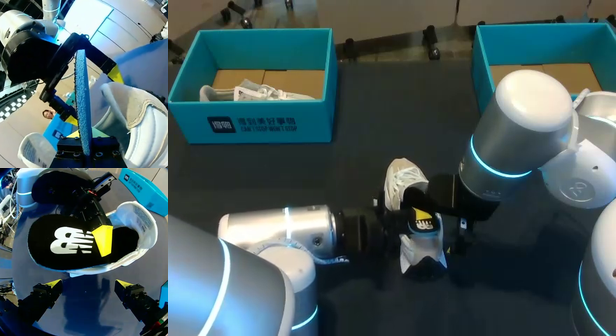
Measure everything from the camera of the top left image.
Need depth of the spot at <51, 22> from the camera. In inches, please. approximately 9.6 inches
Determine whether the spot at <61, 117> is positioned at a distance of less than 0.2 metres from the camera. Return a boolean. true
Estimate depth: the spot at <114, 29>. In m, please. approximately 1.759 metres
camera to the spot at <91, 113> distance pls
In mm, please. approximately 436 millimetres
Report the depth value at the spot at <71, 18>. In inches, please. approximately 52.9 inches
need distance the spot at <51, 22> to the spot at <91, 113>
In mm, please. approximately 428 millimetres
